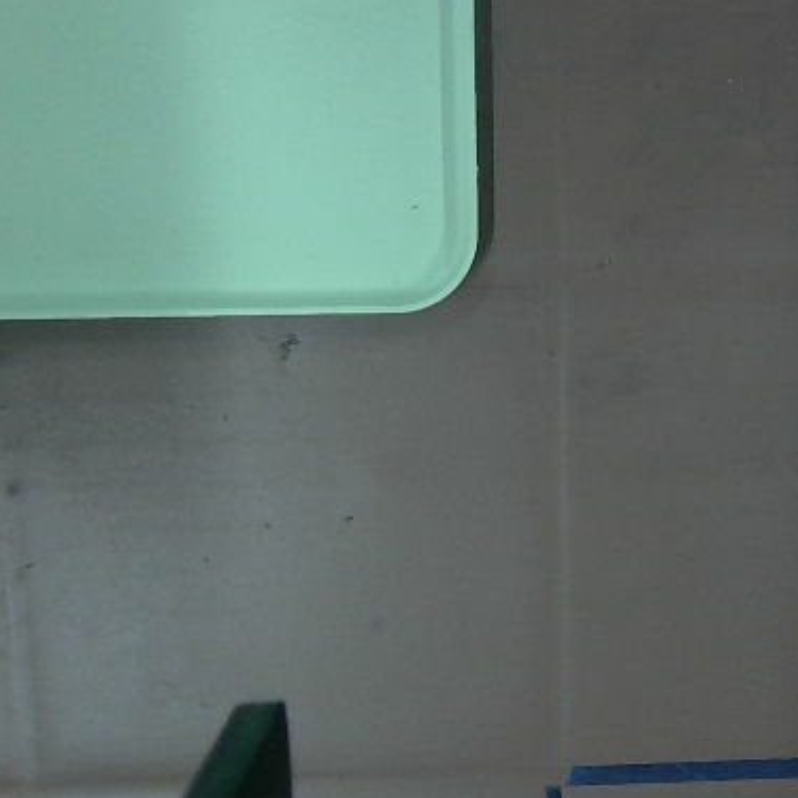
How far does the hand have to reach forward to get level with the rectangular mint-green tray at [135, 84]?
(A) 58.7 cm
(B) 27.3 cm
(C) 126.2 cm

(B) 27.3 cm

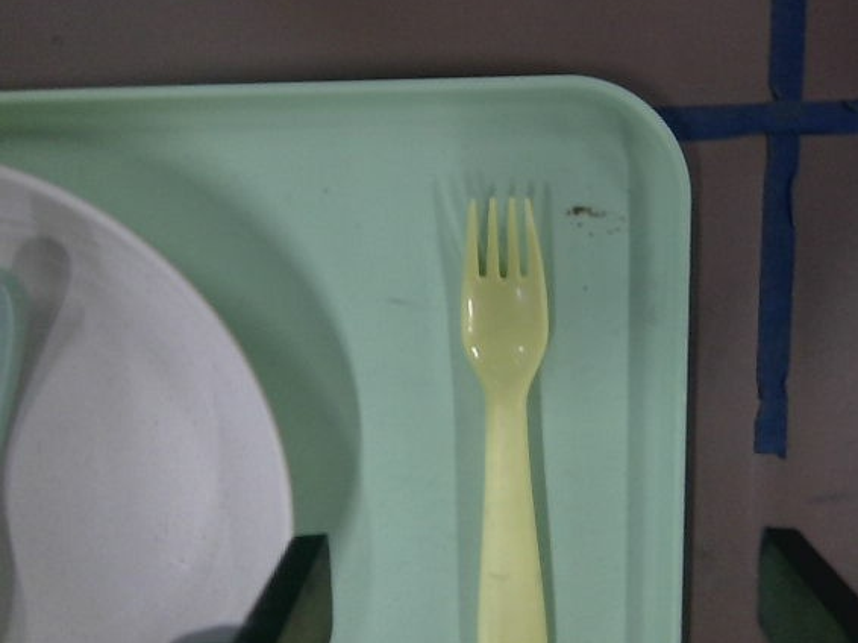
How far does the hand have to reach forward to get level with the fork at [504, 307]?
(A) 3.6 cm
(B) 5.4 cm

(B) 5.4 cm

